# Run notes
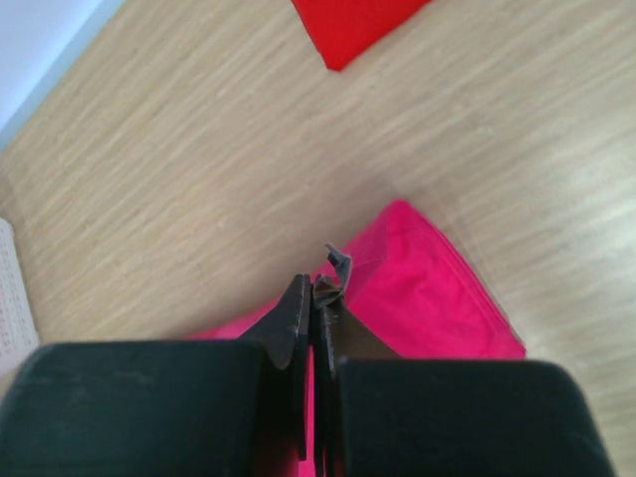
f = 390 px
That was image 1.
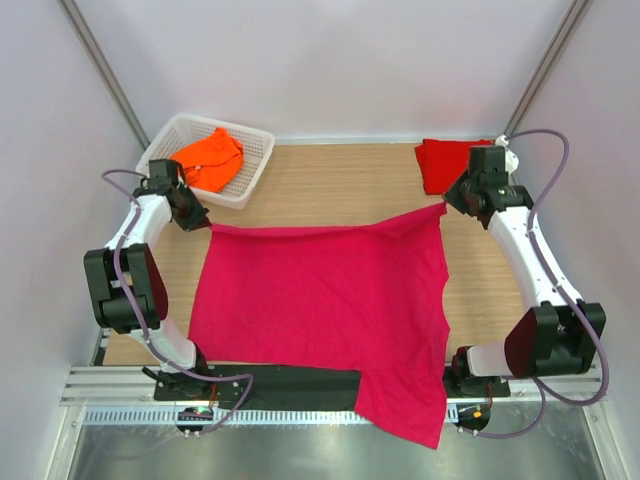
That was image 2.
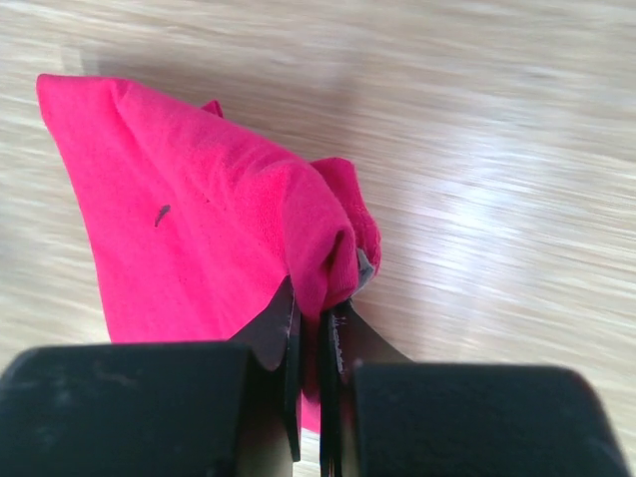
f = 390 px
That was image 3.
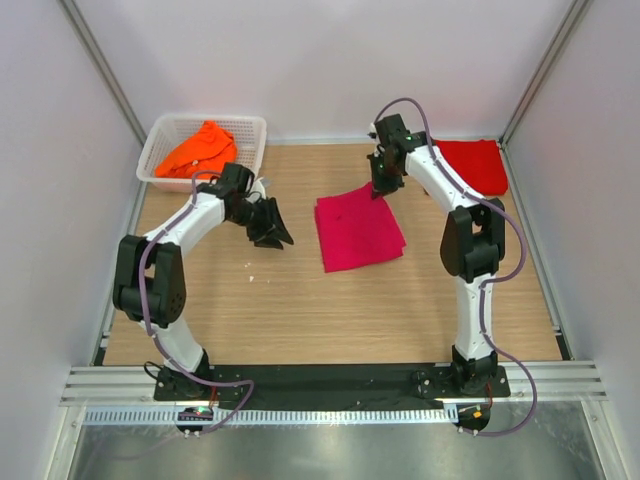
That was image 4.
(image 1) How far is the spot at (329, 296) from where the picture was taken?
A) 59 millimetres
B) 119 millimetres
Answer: B)
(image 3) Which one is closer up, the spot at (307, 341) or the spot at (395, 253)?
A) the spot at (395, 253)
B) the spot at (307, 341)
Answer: B)
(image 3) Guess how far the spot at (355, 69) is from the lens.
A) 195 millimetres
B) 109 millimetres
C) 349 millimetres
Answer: A)
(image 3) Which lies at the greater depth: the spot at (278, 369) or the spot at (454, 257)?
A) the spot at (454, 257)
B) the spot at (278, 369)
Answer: A)
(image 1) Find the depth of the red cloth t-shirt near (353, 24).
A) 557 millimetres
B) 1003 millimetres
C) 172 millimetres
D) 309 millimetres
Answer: D)
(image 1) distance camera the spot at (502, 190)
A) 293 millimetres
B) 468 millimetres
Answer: A)
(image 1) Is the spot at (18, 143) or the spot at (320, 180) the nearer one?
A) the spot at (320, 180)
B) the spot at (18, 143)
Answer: A)
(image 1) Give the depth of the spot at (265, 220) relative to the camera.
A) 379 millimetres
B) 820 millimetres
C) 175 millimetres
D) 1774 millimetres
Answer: A)
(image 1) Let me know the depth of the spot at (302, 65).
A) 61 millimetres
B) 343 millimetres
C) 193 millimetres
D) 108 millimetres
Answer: B)
